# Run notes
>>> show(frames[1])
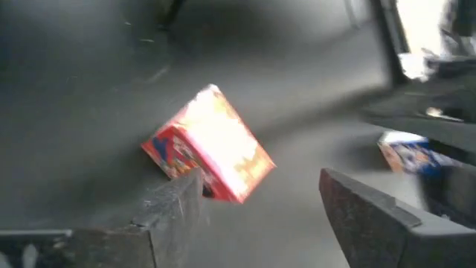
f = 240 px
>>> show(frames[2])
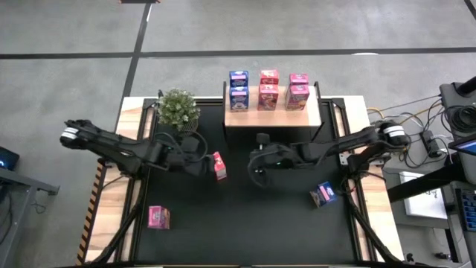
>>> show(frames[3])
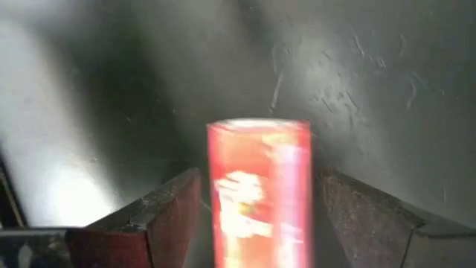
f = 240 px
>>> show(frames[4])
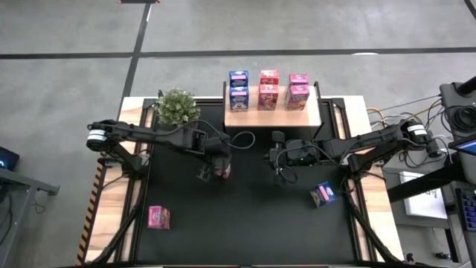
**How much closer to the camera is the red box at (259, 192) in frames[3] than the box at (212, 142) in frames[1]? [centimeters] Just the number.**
5.3

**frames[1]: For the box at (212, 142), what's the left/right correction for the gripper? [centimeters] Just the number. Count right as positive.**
-2.8

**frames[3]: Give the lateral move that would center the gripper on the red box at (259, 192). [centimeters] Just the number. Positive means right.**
-0.2

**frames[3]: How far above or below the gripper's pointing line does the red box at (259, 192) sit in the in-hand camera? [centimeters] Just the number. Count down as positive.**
+0.3

